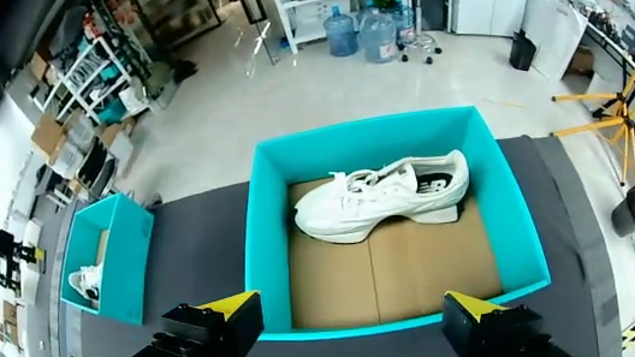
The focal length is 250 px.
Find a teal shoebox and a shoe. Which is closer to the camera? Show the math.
Teal shoebox: at (362, 144), depth ≈ 42.0 cm
Shoe: at (354, 214), depth ≈ 37.3 cm
Depths: 37.3 < 42.0
Closer: shoe
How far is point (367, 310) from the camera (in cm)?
37.4
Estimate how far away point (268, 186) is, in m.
0.401
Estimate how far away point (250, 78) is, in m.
2.156
